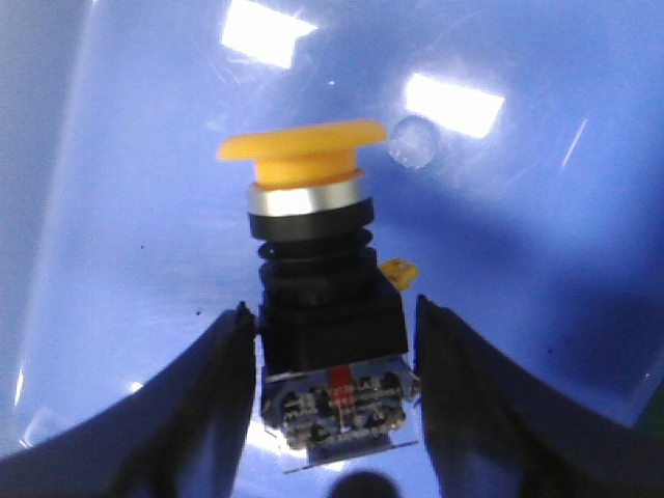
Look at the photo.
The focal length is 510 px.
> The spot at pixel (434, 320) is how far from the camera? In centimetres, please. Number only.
11.1
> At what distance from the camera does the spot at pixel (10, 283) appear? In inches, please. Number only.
7.3
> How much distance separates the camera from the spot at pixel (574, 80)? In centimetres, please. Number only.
15.7
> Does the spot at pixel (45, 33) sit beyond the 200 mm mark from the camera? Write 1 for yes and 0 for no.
0
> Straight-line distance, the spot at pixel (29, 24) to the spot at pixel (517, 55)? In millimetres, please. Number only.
151
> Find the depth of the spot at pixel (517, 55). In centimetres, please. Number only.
15.6
